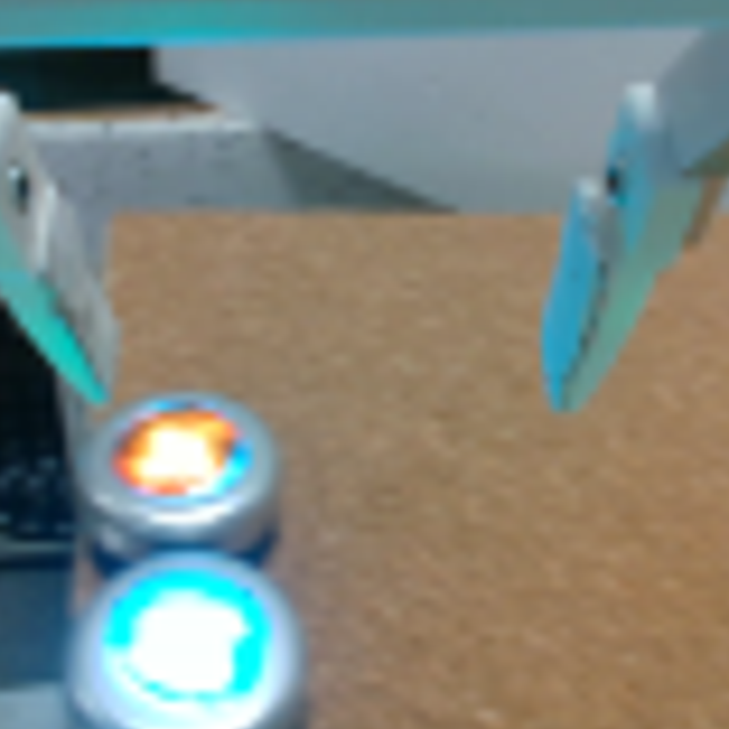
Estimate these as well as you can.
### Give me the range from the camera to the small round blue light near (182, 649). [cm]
About 27.3 cm.

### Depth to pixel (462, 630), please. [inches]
Pixel (462, 630) sits about 13.3 in away.

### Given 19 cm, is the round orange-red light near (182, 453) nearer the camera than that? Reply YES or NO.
NO

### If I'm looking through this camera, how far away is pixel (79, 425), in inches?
Its depth is about 53.0 in.

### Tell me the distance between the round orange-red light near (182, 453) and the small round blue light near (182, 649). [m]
Close to 0.076 m.

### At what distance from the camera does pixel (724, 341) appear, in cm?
Roughly 47.1 cm from the viewpoint.

